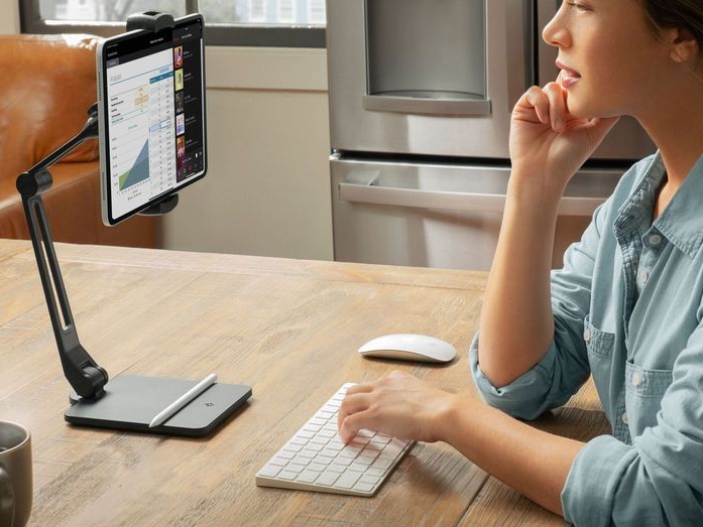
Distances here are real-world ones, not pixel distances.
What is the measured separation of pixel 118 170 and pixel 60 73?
2261mm

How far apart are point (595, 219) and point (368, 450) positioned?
0.39 metres

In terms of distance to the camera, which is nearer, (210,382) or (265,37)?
(210,382)

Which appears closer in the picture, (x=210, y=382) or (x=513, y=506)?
(x=513, y=506)

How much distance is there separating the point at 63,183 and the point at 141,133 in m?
1.92

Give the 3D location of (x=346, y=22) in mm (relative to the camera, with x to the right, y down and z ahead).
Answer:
(-12, -568, 3096)

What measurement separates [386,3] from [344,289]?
138 centimetres

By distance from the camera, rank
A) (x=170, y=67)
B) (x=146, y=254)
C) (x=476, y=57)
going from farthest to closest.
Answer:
(x=476, y=57) → (x=146, y=254) → (x=170, y=67)

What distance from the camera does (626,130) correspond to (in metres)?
2.91

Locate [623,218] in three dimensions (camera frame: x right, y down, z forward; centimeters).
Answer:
(28, -5, 135)

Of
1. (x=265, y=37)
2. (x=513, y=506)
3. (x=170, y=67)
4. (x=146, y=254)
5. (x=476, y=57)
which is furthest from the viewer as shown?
(x=265, y=37)

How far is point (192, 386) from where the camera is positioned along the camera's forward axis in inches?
58.8

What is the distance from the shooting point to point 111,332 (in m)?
1.71

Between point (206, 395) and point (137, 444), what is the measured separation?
0.12 metres

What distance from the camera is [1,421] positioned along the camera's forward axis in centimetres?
124

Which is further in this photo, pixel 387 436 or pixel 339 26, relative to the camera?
pixel 339 26

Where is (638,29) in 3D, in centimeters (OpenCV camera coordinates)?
(27, -22, 125)

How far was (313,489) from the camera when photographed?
1264 millimetres

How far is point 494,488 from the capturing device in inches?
49.6

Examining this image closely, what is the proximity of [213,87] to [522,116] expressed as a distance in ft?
8.51

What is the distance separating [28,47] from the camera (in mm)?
3585

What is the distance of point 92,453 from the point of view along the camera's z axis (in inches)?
53.5

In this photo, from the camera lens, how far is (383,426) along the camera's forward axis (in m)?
1.33
